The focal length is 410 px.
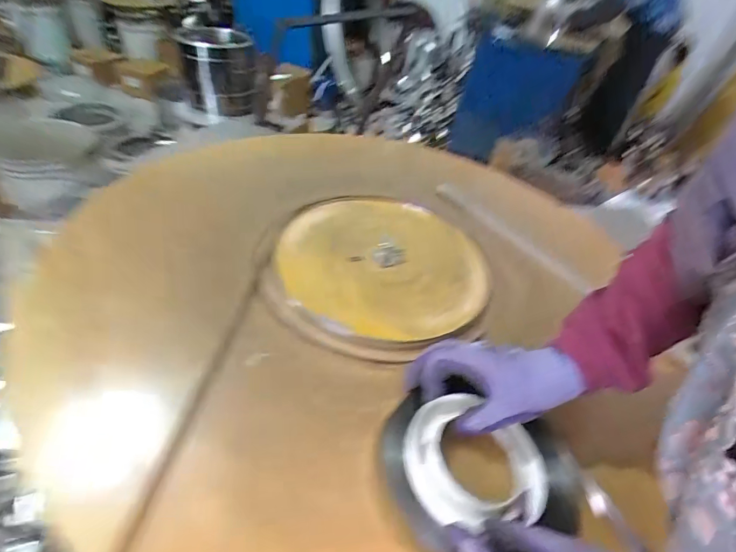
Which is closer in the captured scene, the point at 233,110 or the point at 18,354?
the point at 18,354

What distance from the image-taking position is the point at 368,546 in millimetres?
321

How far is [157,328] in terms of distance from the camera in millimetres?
531

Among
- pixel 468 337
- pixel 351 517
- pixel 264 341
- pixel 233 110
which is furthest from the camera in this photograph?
pixel 233 110

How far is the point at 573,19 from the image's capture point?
2247 millimetres

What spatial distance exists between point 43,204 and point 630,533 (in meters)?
1.815

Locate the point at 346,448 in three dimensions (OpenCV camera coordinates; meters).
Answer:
(-0.020, 0.159, 0.375)

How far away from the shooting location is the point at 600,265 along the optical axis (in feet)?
5.731

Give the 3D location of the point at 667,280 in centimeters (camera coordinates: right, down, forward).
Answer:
(25.6, 0.4, 34.4)

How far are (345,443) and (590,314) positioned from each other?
0.259 meters

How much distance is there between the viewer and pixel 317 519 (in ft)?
1.091

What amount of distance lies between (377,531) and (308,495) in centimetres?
6.3

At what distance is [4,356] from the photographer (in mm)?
455

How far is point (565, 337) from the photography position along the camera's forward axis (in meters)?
0.377

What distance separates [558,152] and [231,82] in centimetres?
193.7

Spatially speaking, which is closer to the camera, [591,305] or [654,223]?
[591,305]

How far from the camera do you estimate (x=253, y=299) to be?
48.0 cm

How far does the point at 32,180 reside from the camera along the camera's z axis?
4.526 ft

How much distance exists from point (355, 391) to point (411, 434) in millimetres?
76

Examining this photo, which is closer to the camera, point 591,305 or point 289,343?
point 591,305

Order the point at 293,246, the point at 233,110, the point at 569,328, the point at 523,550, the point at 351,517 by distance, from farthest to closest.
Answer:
the point at 233,110 > the point at 293,246 > the point at 569,328 > the point at 351,517 > the point at 523,550

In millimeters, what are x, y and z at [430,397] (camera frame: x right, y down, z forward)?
(60, 117, 392)

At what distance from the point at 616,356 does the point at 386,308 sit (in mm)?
249
